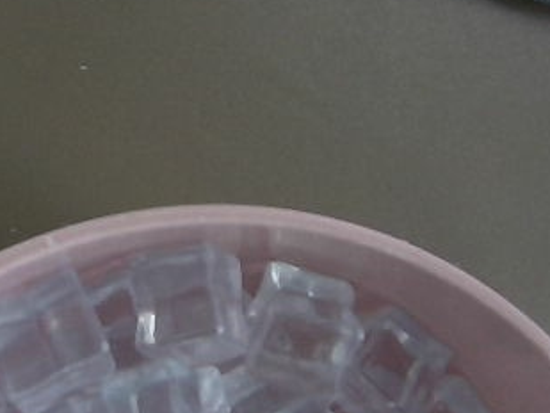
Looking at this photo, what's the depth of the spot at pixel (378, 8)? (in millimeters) About 271 millimetres.
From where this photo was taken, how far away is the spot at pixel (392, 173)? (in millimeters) About 272 millimetres.
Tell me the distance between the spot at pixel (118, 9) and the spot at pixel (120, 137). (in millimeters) About 40 millimetres.
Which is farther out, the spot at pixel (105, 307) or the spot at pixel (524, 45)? The spot at pixel (524, 45).
